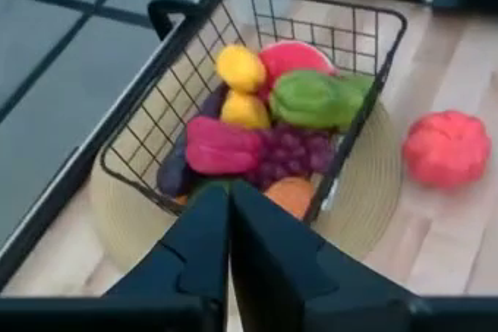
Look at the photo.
| the red pepper at (223, 151) width estimate | 5.1 cm |
| depth of the red pepper at (223, 151) | 48.8 cm |
| length of the red pepper at (223, 151) | 7.6 cm |
